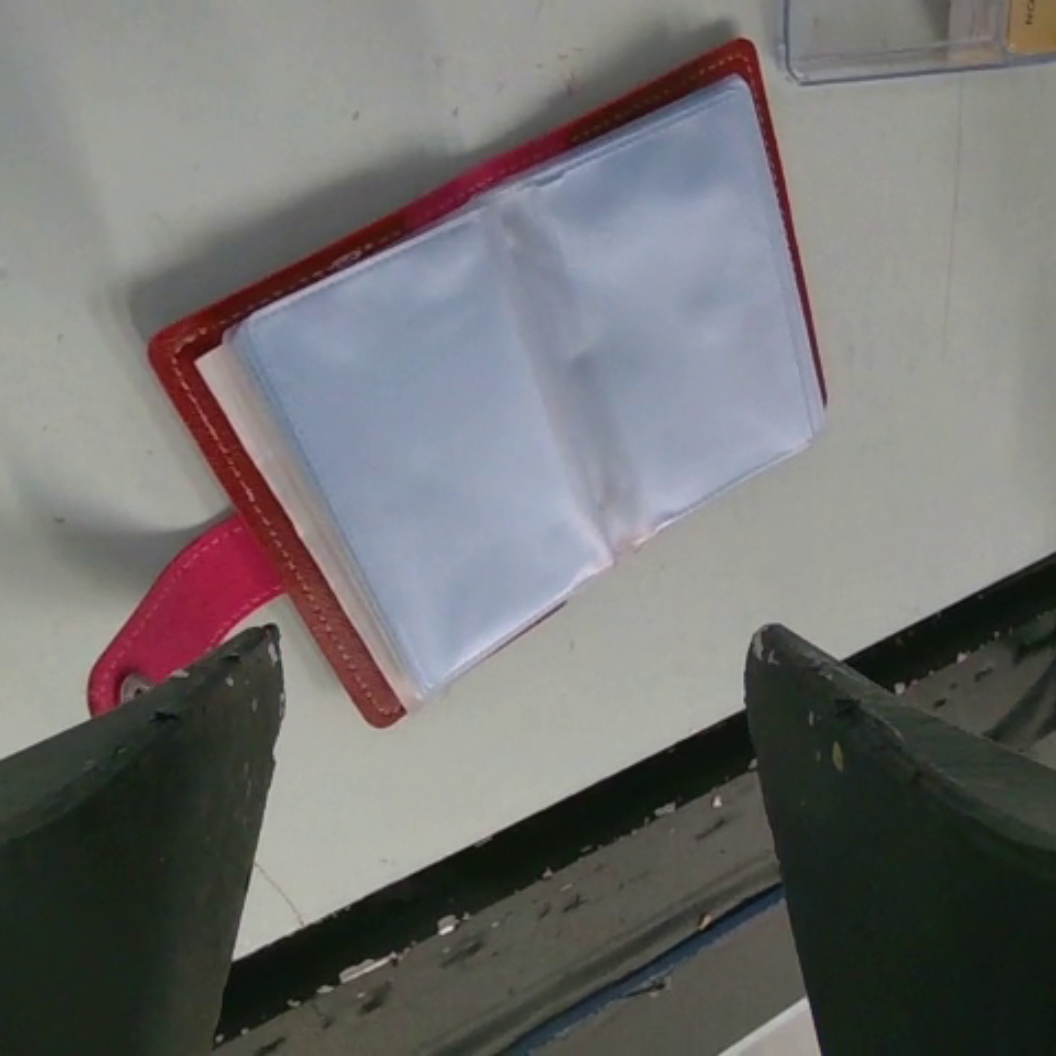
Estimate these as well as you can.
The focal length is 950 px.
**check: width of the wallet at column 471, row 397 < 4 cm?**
No.

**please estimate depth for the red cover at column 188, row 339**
Close to 17.9 cm.

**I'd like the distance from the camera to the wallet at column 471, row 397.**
About 20.8 cm.

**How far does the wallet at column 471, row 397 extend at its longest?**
15.6 cm, roughly.

